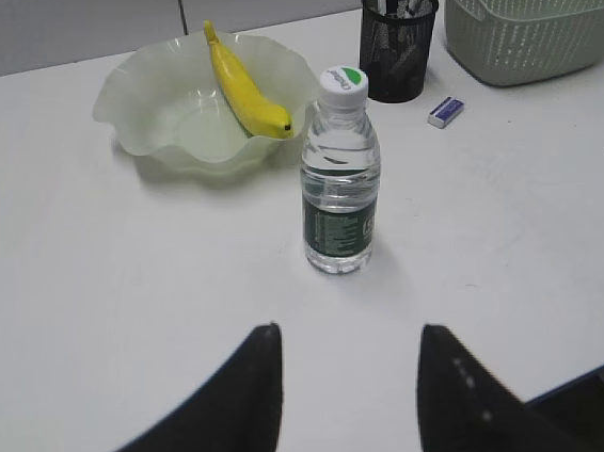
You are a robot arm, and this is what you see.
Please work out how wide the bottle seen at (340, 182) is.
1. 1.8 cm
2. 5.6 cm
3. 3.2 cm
2
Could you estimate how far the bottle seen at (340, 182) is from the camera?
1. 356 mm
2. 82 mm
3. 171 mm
1
